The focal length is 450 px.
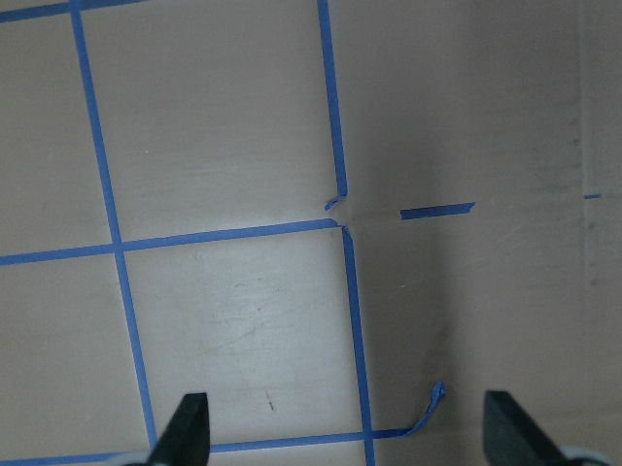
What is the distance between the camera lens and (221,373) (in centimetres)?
50.0

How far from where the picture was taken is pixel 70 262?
486 mm

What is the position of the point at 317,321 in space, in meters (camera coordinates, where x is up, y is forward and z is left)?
(-0.097, 0.486, -0.002)

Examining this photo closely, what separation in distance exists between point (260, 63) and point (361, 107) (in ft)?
0.356

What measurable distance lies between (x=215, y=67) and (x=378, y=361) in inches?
13.86

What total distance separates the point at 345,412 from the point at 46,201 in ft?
1.301

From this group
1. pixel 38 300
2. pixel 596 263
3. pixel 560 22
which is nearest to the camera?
pixel 560 22

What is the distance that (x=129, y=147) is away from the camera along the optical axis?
0.464m

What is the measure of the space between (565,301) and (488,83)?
0.785ft

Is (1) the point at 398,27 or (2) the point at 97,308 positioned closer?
(1) the point at 398,27

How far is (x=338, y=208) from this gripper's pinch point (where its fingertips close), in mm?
317

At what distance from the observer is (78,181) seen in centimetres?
47.1

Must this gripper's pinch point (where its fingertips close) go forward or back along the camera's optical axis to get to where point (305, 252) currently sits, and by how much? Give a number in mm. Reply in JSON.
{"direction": "forward", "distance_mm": 314}

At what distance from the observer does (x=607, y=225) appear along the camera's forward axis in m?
0.457

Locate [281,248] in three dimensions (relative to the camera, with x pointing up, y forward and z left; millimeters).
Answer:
(-16, 474, 36)

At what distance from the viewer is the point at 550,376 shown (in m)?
0.485

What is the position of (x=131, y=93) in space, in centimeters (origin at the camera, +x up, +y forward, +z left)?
(14.1, 45.6, 18.6)

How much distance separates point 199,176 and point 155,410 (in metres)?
0.271

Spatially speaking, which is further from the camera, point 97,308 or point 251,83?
point 97,308

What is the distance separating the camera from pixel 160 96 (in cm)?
45.5

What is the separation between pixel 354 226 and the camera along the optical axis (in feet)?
1.535

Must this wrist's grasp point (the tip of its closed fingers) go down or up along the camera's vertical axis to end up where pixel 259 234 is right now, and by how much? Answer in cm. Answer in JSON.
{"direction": "up", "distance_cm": 5.6}

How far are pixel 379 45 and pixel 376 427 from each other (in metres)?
0.407

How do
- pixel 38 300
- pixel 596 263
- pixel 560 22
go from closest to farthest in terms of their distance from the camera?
pixel 560 22 → pixel 596 263 → pixel 38 300

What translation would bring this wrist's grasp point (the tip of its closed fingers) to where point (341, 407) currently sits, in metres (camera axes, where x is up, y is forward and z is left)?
(-0.136, 0.340, -0.018)

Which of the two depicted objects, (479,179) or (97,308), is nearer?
(479,179)

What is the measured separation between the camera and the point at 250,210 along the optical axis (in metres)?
0.470
